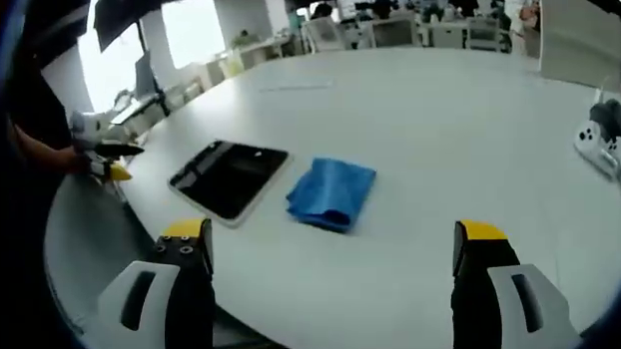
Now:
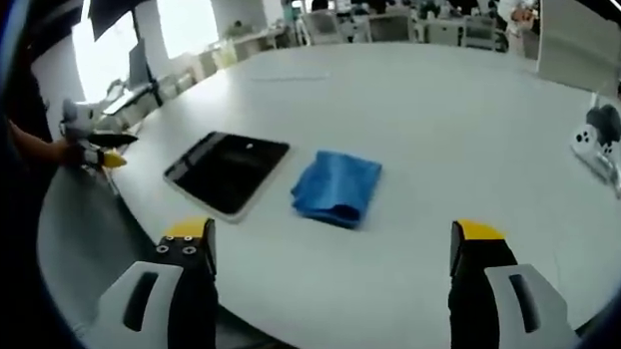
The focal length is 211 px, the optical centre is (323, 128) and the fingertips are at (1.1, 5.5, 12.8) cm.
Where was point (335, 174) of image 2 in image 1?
[328, 181]
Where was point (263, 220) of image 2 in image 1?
[260, 225]
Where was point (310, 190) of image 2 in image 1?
[304, 196]
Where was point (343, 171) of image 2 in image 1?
[336, 177]
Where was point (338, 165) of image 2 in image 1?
[332, 171]
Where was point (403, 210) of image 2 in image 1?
[395, 215]
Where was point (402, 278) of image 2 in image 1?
[392, 282]
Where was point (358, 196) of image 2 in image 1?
[350, 202]
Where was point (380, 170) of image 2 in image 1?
[375, 175]
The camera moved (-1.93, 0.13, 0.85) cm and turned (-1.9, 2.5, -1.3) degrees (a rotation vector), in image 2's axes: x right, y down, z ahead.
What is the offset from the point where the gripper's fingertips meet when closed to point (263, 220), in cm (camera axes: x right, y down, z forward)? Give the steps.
In image 1: (260, 225)
Lens distortion: too large to triangulate
Depth: about 22.7 cm
Right of the camera: about -7.3 cm
Down from the camera: about 11.0 cm
From the fingertips = (right, down, depth) - fingertips = (-7.3, 11.0, 22.7) - (1.1, 5.5, 12.8) = (-8.4, 5.5, 9.9) cm
Between the fingers? no
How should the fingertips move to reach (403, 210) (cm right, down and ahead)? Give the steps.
In image 1: (395, 215)
Lens distortion: too large to triangulate
Depth: about 21.1 cm
Right of the camera: about 8.9 cm
Down from the camera: about 9.2 cm
From the fingertips = (right, down, depth) - fingertips = (8.9, 9.2, 21.1) - (1.1, 5.5, 12.8) = (7.8, 3.7, 8.3) cm
Between the fingers? no
